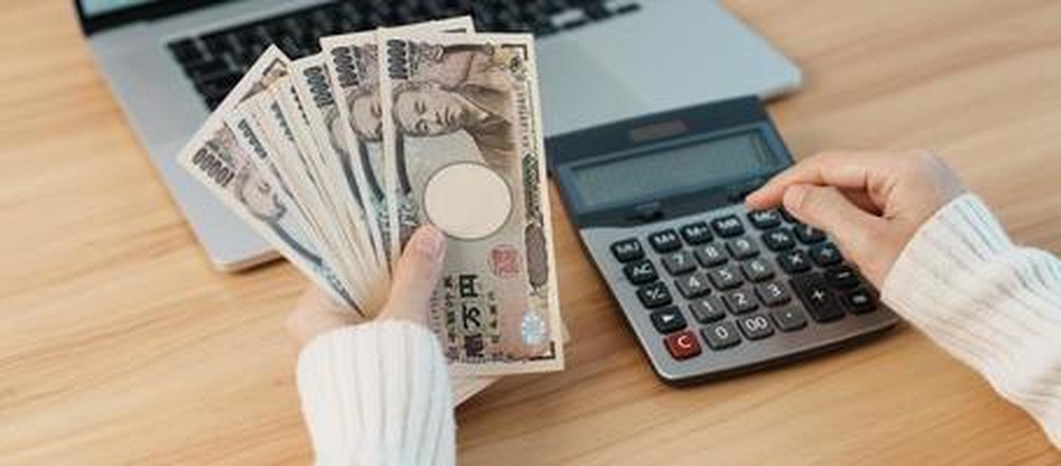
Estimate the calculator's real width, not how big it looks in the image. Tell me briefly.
My estimate is 0.4 feet.
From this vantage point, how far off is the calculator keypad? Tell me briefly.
4.3 feet.
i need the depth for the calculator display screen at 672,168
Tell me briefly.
Maybe 4.6 feet.
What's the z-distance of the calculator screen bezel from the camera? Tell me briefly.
It's 4.6 feet away.
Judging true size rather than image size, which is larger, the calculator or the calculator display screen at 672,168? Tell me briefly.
the calculator
